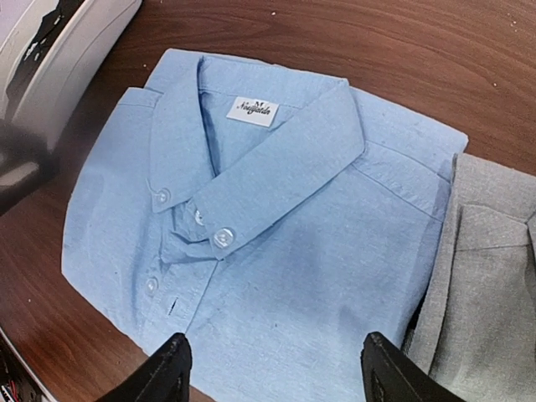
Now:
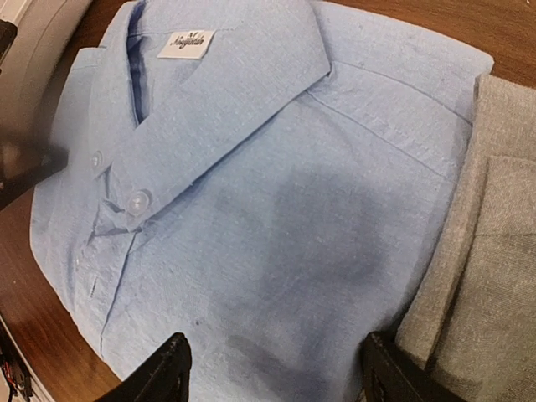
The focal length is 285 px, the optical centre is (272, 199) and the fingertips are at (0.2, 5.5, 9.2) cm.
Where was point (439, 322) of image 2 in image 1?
[444, 303]
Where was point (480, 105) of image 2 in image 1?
[457, 173]
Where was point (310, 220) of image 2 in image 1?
[356, 249]
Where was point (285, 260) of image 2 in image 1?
[340, 277]
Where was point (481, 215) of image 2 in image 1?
[459, 239]
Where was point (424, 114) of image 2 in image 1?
[424, 180]
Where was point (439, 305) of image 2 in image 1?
[444, 292]
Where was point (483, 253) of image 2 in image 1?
[461, 261]
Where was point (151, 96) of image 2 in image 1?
[220, 149]
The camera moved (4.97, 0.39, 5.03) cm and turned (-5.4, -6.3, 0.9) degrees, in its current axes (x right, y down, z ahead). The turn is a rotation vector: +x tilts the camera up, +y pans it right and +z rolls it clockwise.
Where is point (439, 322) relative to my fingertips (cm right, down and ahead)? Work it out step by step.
Same point in image 1: (444, 303)
Lens distortion: too large to triangulate
Depth by eye ≈ 7.4 cm
Right of the camera ≈ 5.3 cm
Down from the camera ≈ 3.9 cm
Offset = (right, down, depth) − fingertips = (5.3, 3.9, 7.4) − (0.2, 5.5, 9.2) = (5.1, -1.6, -1.8) cm
Between the fingers? no
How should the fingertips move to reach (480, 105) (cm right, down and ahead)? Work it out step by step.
Same point in image 1: (457, 173)
Lens distortion: too large to triangulate
Depth by eye ≈ 8.0 cm
Right of the camera ≈ 7.6 cm
Down from the camera ≈ -3.4 cm
Offset = (right, down, depth) − fingertips = (7.6, -3.4, 8.0) − (0.2, 5.5, 9.2) = (7.4, -8.9, -1.2) cm
Between the fingers? no
